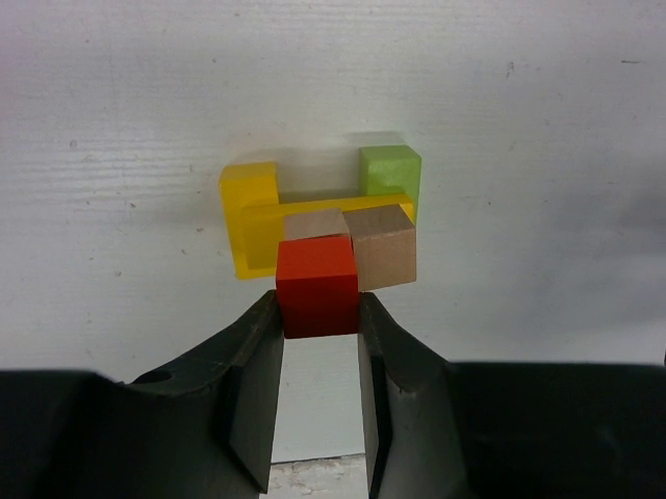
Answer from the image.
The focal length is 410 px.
(1) Judging by depth only, is the red wooden cube @ [317, 274] nearer to the viewer than the point at [163, 276]?
Solution: yes
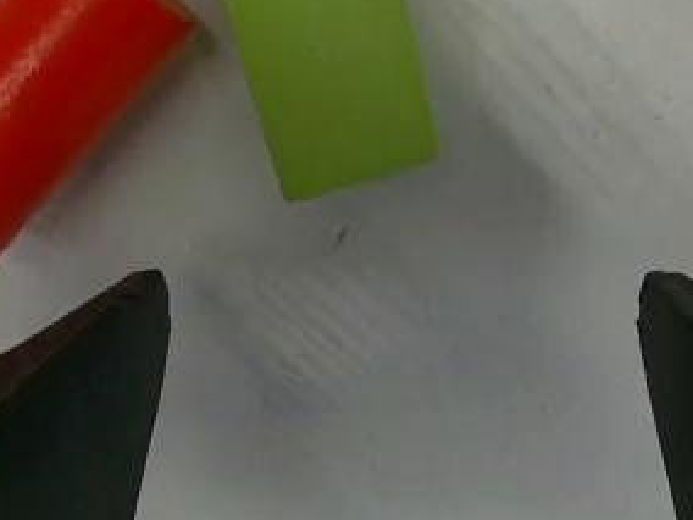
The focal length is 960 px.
(2) Judging by depth only, is the green block @ [315, 8] nearer to the viewer than the point at [235, 245]?
Solution: yes
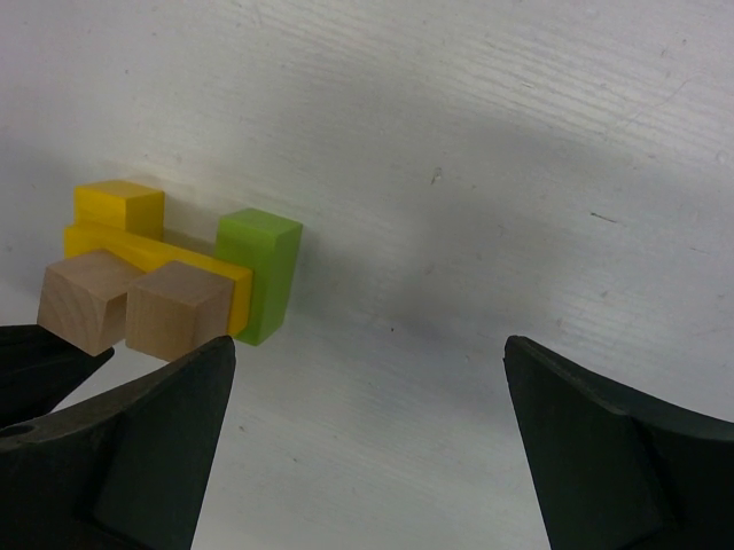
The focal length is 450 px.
(3) Judging by depth only, is the point at [460, 313] nearer to the viewer than the point at [638, 159]?
Solution: no
